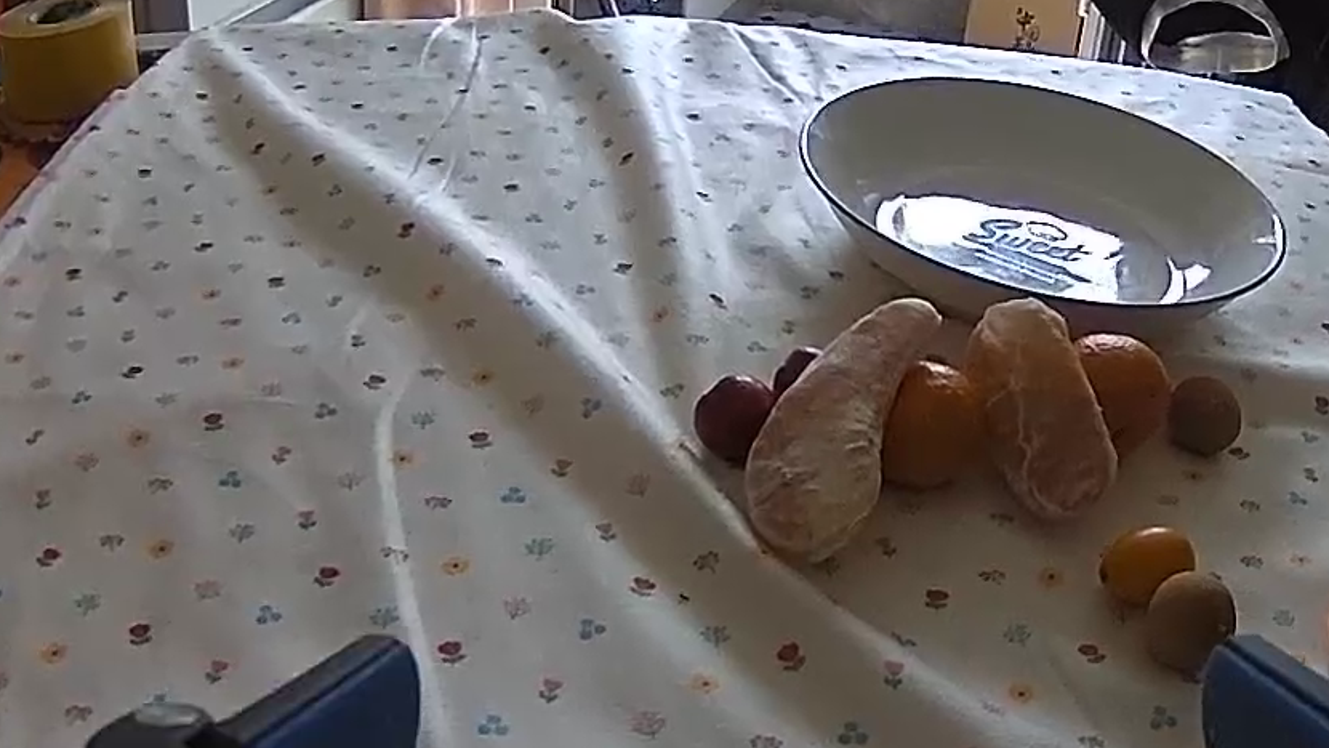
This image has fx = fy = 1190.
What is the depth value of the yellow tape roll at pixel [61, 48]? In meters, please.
0.504 meters.
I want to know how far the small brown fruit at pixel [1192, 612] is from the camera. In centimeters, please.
30.6 centimeters.
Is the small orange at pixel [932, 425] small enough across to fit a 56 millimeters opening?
Yes.
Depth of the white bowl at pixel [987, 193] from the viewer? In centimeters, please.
53.2 centimeters.
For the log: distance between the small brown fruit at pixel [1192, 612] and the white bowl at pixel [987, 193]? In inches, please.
10.6 inches.
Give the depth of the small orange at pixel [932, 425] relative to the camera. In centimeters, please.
35.0 centimeters.
